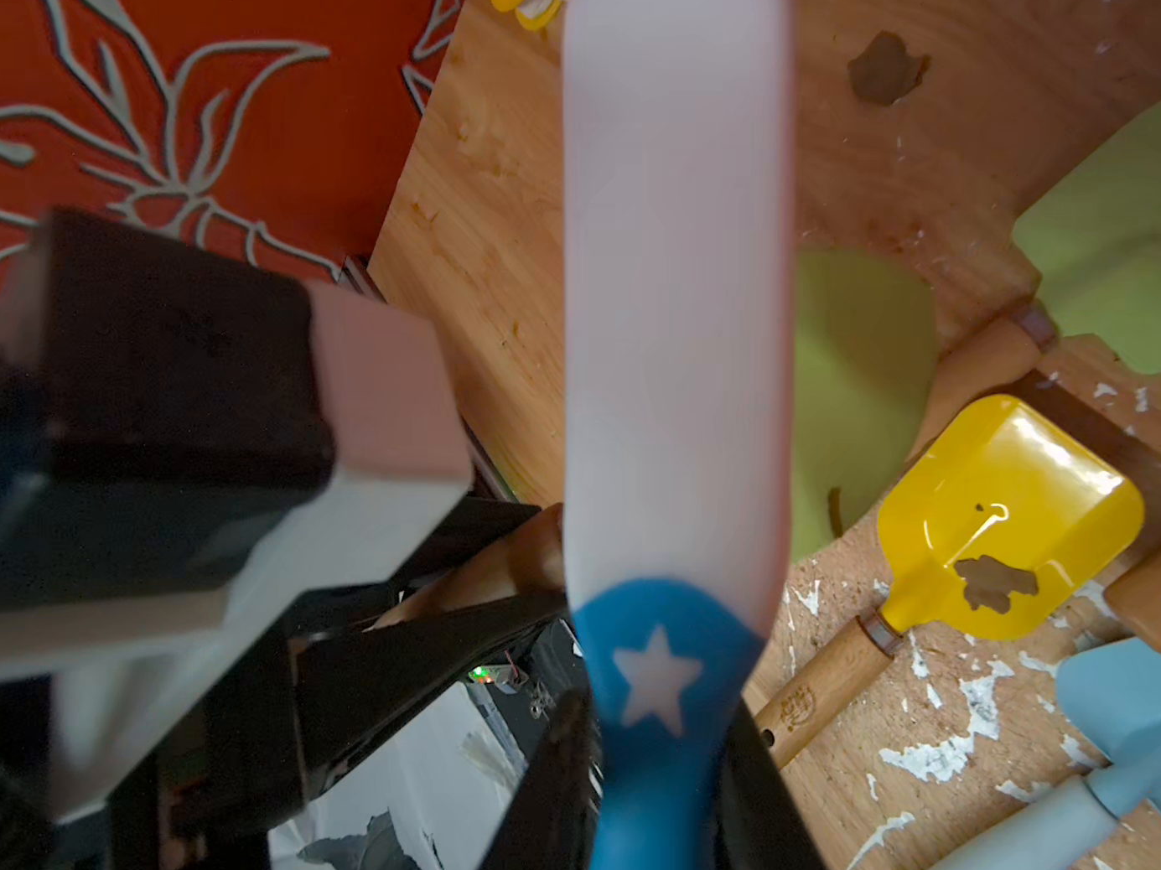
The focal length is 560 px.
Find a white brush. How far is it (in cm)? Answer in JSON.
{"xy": [674, 256], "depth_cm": 6.8}
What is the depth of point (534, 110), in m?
0.41
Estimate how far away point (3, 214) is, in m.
0.40
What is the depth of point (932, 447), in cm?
22.9
